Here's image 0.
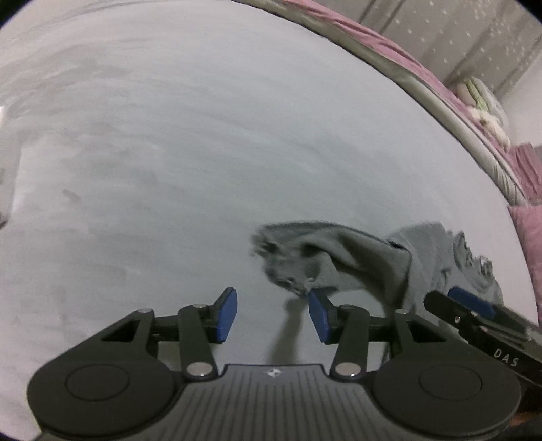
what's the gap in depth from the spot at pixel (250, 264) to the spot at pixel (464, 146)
Around 50.5 centimeters.
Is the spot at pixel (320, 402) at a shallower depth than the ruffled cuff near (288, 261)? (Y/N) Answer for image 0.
Y.
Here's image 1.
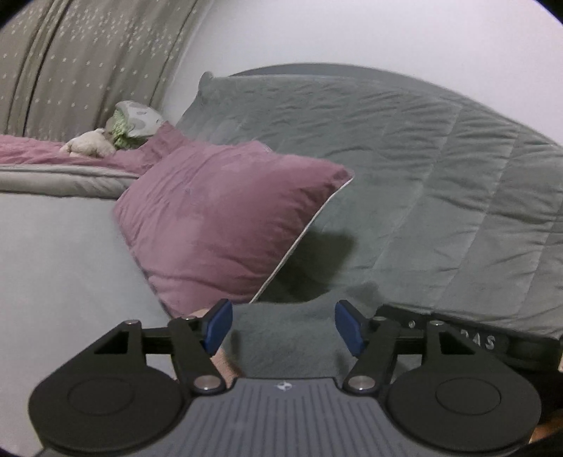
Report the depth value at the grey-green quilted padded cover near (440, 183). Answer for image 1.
Around 41.9 centimeters.
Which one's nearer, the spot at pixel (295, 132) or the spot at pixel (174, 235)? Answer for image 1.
The spot at pixel (174, 235).
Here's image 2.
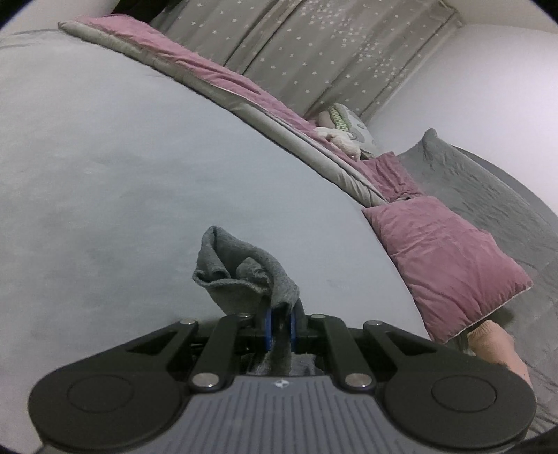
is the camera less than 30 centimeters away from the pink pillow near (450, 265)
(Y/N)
N.
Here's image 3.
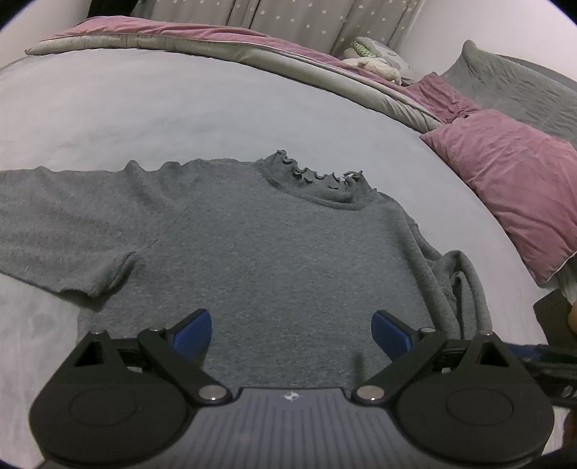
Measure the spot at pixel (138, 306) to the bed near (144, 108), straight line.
Around 34.2 centimeters.
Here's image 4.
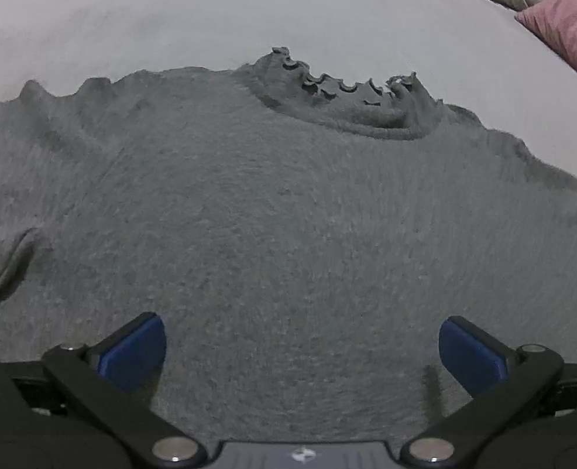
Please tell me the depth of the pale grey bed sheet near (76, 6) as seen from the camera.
Around 31.8 centimeters.
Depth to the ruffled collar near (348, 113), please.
Around 27.6 centimeters.
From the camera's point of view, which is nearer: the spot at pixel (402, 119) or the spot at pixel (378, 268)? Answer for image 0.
The spot at pixel (378, 268).
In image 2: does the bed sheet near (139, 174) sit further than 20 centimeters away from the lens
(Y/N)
Y.
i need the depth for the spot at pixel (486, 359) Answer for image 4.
Around 10.2 centimeters.
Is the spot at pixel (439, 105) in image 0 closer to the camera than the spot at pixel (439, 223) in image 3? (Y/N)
N.
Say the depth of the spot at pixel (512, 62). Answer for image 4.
Around 50.3 centimeters.
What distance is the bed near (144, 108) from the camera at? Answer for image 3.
Around 33.3 centimeters.
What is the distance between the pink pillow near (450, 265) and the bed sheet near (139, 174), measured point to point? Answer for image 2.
Around 79.7 centimeters.
